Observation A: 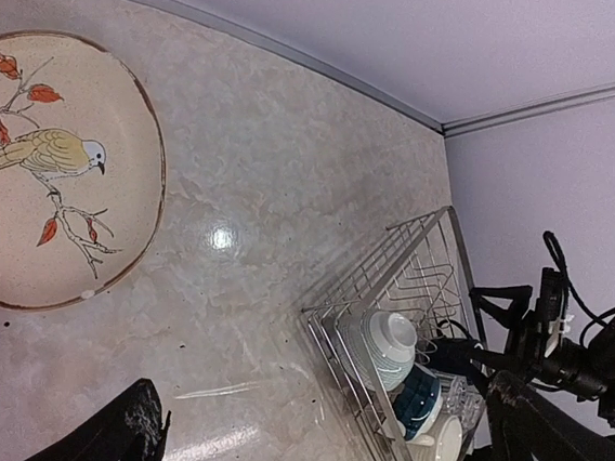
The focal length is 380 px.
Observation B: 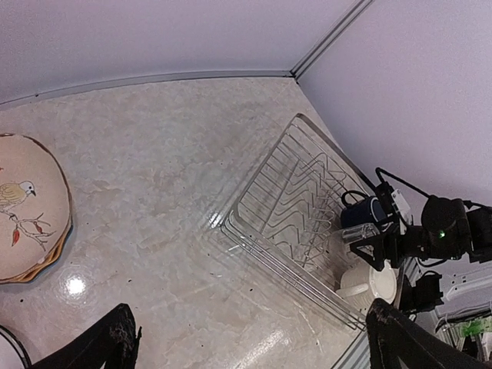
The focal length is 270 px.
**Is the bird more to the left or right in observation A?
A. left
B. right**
A.

